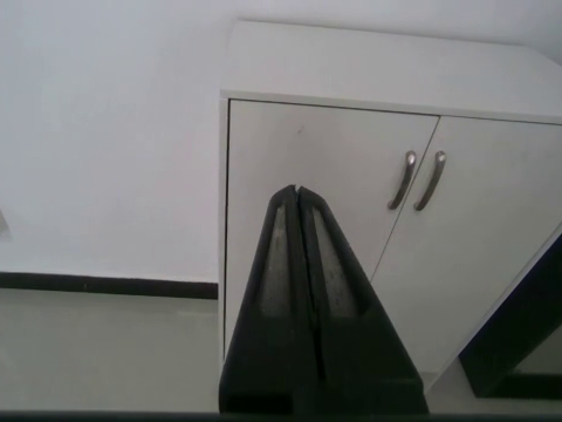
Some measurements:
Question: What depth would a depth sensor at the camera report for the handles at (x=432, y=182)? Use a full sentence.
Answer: The picture puts the handles at (x=432, y=182) at a depth of 22.4 in.

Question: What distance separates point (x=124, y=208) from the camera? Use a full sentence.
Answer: The depth of point (x=124, y=208) is 38.4 in.

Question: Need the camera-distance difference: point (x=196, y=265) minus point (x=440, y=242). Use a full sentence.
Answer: Relative to point (x=440, y=242), point (x=196, y=265) is further back by 18.3 in.

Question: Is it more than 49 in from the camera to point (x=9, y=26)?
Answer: no

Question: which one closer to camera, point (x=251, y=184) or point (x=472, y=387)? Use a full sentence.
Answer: Comparing how far point (x=251, y=184) and point (x=472, y=387) are from the camera, the nearer is point (x=251, y=184).

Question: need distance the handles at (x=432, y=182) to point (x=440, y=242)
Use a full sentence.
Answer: In the real scene, the handles at (x=432, y=182) and point (x=440, y=242) are separated by 5.9 in, point to point.

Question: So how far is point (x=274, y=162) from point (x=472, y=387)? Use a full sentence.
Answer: A straight line from point (x=274, y=162) to point (x=472, y=387) would be 40.4 in long.

